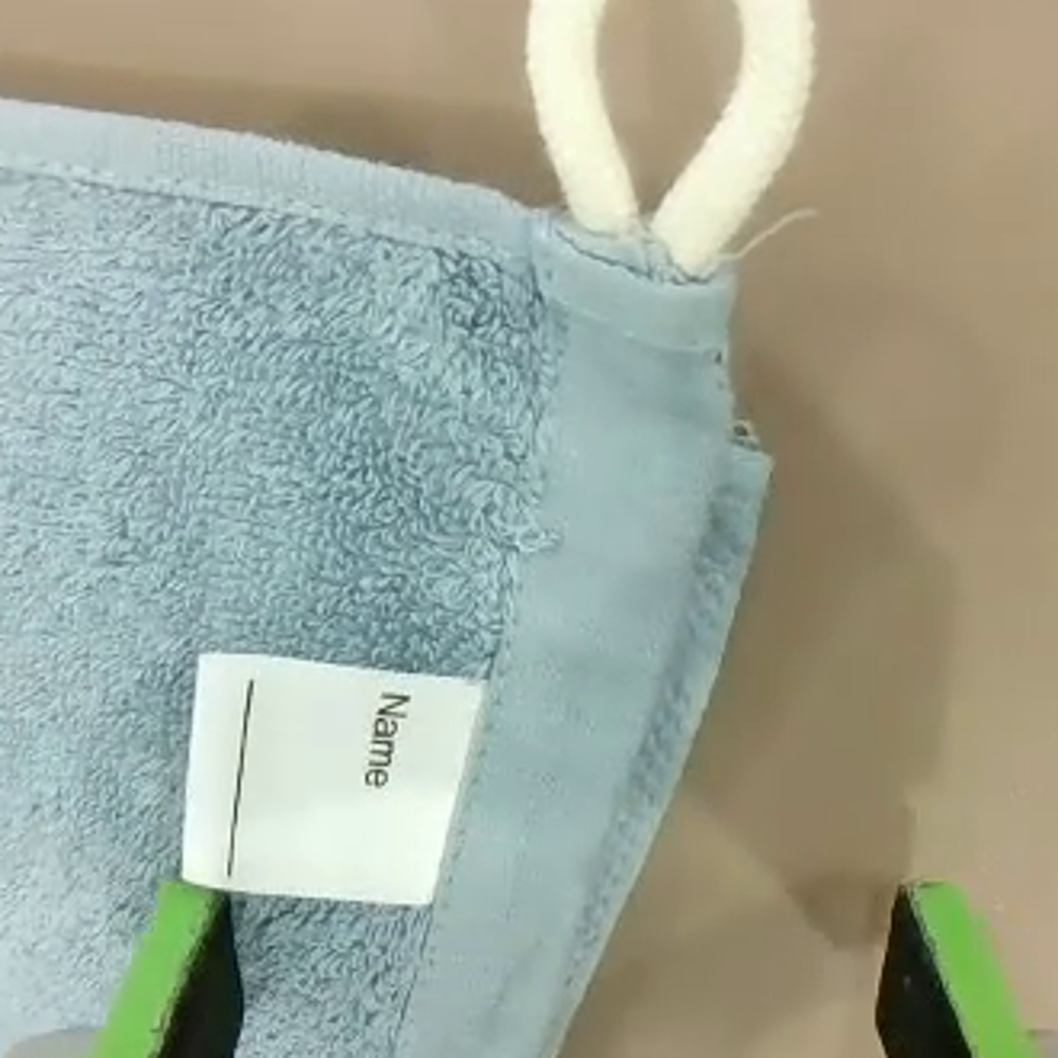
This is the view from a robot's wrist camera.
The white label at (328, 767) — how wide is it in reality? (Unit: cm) 3.3
